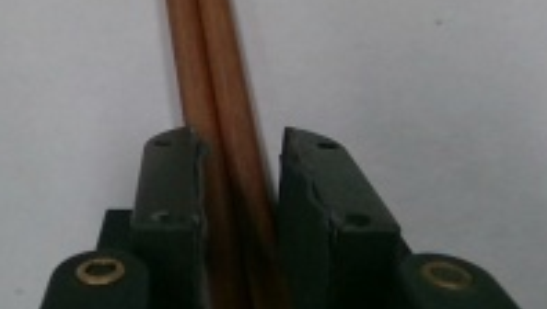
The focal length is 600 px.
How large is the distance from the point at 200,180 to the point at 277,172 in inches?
0.76

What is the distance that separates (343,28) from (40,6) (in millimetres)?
61

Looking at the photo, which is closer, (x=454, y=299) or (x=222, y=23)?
(x=454, y=299)

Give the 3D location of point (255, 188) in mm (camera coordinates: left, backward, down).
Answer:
(3, -94, 5)

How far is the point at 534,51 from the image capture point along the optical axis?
5.02 inches

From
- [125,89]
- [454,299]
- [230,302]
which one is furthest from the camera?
[125,89]

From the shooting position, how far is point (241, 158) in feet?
0.311

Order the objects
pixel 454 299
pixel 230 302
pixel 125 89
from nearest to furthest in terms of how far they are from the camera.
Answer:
pixel 454 299 < pixel 230 302 < pixel 125 89

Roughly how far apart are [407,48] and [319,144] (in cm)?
4.5

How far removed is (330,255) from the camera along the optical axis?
0.072 meters

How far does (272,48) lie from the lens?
12.0cm

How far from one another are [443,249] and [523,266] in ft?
0.047

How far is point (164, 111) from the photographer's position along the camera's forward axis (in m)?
0.106

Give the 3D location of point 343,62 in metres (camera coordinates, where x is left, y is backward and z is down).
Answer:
(-0.013, -0.121, -0.018)

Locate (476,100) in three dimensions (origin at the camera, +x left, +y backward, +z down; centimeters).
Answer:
(-3.8, -12.3, -1.1)

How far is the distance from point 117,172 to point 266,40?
39 mm

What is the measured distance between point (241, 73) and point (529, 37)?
0.058 m

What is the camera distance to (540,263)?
11.7 centimetres

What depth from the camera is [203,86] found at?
4.18 inches

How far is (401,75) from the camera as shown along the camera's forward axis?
122mm

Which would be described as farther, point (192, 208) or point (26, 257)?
point (26, 257)

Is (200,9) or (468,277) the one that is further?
(200,9)

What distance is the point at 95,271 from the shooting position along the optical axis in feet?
0.211
